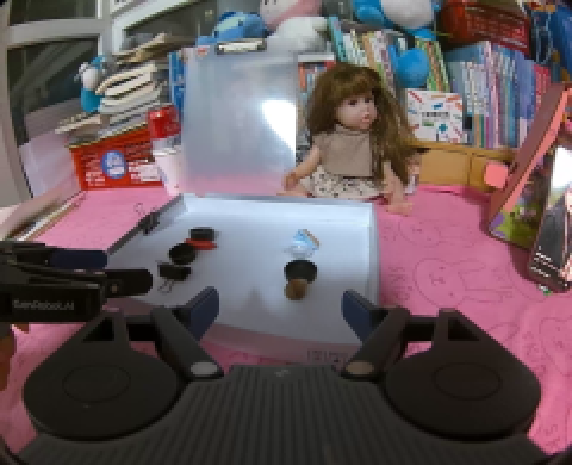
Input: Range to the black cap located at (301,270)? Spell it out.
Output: twenty-seven centimetres
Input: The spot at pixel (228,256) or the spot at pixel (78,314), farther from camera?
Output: the spot at pixel (228,256)
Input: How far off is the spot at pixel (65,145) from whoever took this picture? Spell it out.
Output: fifty-six centimetres
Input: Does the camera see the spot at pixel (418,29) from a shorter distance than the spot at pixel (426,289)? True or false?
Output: false
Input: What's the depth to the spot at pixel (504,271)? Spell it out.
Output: twenty-four centimetres
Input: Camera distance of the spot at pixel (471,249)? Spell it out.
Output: twenty-nine centimetres
